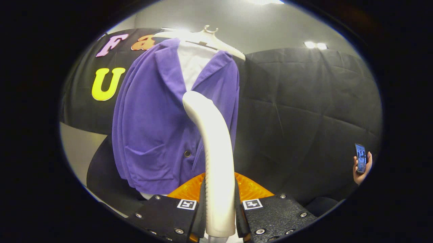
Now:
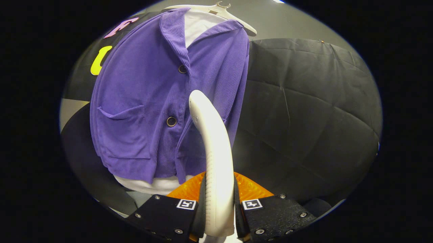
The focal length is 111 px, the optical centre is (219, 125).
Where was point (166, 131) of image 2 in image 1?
[184, 160]
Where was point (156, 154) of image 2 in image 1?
[178, 175]
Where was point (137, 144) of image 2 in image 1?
[162, 170]
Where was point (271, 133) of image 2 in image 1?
[268, 146]
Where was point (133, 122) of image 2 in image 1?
[158, 156]
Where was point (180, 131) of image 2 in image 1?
[193, 158]
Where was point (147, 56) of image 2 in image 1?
[158, 105]
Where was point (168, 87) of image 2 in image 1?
[181, 130]
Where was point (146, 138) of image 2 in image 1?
[169, 165]
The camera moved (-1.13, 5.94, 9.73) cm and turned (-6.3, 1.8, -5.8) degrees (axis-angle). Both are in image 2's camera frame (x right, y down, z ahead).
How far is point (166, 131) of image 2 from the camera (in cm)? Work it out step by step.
Match in image 1: (184, 160)
Lens distortion: too large to triangulate
Depth: about 21.6 cm
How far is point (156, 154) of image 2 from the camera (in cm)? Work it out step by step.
Match in image 1: (178, 175)
Lens distortion: too large to triangulate
Depth: about 21.9 cm
